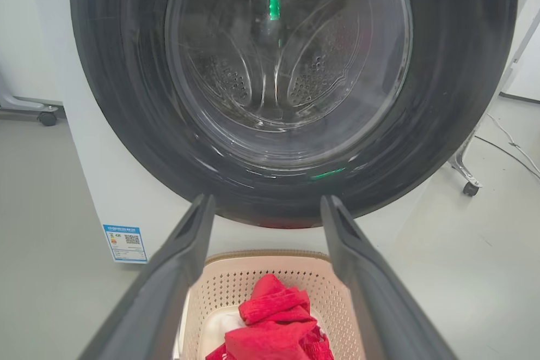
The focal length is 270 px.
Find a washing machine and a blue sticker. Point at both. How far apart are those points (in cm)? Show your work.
Washing machine: pixel (271, 88), depth ≈ 39.3 cm
Blue sticker: pixel (123, 236), depth ≈ 53.7 cm
Difference in the image plane ≈ 39.7 cm
Depth difference = 53.7 - 39.3 = 14.4 cm
Total distance = sqrt(difference in the image plane^2 + depth difference^2) = sqrt(39.7^2 + 14.4^2) = 42.2 cm
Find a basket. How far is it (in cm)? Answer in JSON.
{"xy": [235, 269], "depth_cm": 48.4}
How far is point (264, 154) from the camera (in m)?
0.423
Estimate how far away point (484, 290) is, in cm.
65.4
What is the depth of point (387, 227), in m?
0.525
